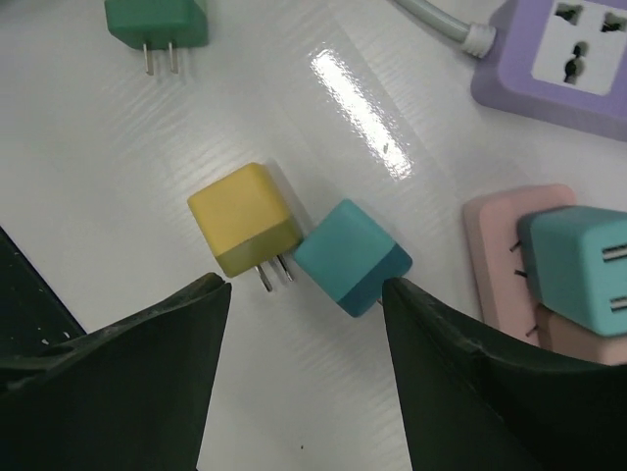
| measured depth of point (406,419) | 0.115 m |
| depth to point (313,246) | 0.183 m |
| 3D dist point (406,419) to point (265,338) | 0.116 m |
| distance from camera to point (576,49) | 0.161 m |
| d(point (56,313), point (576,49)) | 0.295 m |
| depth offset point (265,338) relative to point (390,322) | 0.081 m |
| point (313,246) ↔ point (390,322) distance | 0.059 m |
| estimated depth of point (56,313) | 0.222 m |
